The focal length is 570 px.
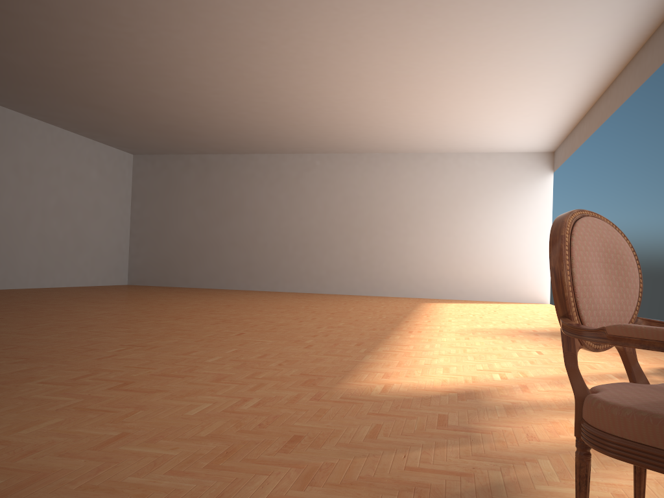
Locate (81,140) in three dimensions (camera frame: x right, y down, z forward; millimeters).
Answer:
(-6637, -3062, 15228)

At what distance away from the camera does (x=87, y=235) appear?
51.3 feet

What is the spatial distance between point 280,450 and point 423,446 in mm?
600

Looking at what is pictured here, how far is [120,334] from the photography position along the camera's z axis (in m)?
5.71

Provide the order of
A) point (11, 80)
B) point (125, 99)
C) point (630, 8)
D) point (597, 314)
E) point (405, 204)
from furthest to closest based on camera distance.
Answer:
point (405, 204) > point (125, 99) > point (11, 80) > point (630, 8) > point (597, 314)

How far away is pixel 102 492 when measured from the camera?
5.92ft

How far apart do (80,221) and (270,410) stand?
14.1 m

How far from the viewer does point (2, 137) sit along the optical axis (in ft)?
41.3

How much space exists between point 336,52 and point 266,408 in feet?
22.8

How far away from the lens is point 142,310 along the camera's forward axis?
8.61 metres

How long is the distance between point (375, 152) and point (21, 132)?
345 inches

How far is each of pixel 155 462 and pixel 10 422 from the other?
886 millimetres

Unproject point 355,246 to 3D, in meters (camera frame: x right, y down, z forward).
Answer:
(0.67, -0.26, 16.17)

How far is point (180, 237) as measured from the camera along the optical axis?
1728 cm

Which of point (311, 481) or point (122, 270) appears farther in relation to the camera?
point (122, 270)

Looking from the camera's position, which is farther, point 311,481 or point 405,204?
point 405,204

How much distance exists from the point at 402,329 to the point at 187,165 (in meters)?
12.0

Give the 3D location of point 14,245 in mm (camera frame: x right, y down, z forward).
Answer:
(-7192, -239, 13028)

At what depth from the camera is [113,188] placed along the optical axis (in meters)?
16.7

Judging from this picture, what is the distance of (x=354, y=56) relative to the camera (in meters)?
8.86

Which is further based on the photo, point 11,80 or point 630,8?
point 11,80

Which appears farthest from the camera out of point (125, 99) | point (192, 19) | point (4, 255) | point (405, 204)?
point (405, 204)

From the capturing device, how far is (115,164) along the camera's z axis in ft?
55.0
